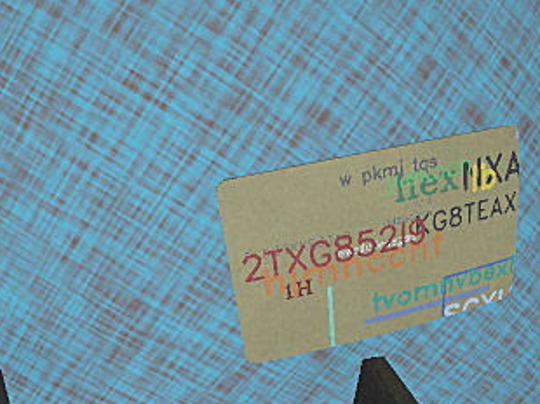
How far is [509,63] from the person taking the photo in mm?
118

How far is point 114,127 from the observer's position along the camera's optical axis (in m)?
0.10

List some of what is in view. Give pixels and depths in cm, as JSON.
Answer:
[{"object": "card", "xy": [371, 241], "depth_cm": 12.5}]

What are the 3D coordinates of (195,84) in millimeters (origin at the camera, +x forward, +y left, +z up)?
(106, 16, 26)

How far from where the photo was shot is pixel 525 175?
130mm

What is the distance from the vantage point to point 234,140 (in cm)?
11.1

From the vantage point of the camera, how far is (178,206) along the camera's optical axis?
11.4 centimetres

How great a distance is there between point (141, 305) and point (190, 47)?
6.6 cm

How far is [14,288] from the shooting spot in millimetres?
112

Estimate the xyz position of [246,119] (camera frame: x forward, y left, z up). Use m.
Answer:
(0.110, 0.005, 0.019)

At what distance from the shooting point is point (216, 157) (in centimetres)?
11.2

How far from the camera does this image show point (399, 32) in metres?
0.11
